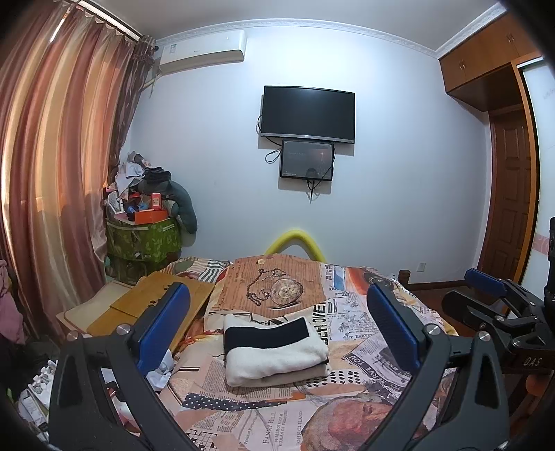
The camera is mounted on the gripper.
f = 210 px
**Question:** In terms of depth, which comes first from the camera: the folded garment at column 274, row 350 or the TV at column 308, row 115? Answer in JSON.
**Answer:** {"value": "folded garment"}

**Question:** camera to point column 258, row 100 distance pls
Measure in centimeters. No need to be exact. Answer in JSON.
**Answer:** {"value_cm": 154}

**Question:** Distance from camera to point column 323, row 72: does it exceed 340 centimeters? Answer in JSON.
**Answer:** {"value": false}

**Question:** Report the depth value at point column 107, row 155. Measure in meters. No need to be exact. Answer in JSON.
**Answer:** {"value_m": 1.34}

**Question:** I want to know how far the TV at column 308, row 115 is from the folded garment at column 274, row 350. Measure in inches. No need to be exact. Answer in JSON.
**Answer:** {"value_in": 61}

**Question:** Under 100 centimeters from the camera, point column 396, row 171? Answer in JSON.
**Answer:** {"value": false}

